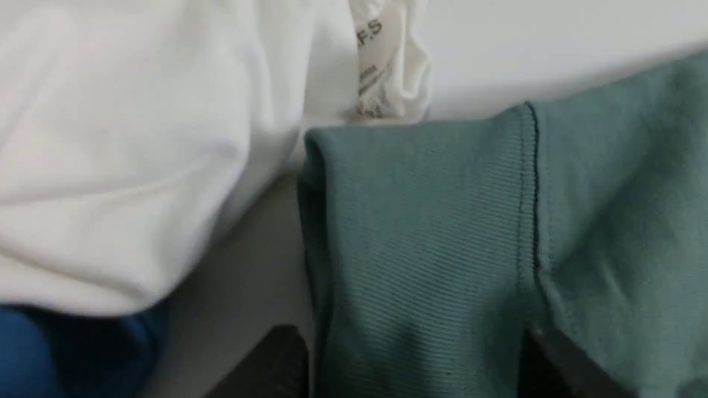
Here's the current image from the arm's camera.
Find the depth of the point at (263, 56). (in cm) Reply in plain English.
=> From the lens, the point at (263, 56) is about 13 cm away.
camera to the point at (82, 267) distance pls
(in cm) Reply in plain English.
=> Looking through the camera, the point at (82, 267) is about 11 cm away.
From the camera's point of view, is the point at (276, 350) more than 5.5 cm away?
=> Yep
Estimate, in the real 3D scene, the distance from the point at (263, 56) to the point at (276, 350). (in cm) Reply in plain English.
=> The segment joining the point at (263, 56) and the point at (276, 350) has a length of 6 cm.
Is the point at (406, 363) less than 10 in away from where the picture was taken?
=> Yep
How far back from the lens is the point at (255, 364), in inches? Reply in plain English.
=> Along the camera's viewing axis, the point at (255, 364) is 4 in out.
